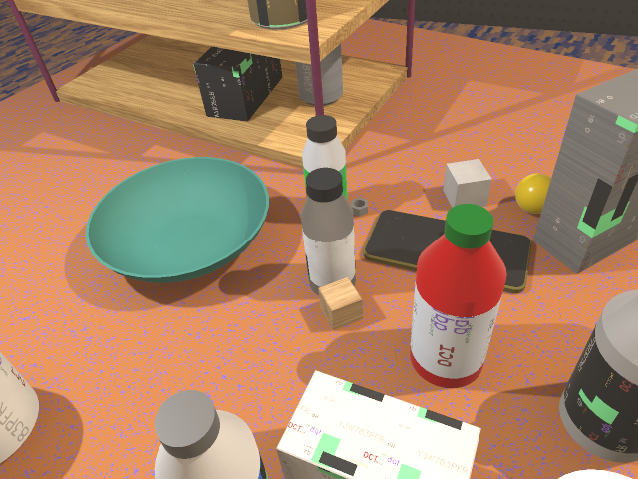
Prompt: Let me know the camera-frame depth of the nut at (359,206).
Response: roughly 59.5 cm

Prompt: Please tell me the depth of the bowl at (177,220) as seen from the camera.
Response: roughly 59.5 cm

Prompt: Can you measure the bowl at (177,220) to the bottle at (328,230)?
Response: roughly 23.0 cm

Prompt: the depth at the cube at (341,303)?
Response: roughly 45.8 cm

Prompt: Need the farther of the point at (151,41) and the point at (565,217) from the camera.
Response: the point at (151,41)

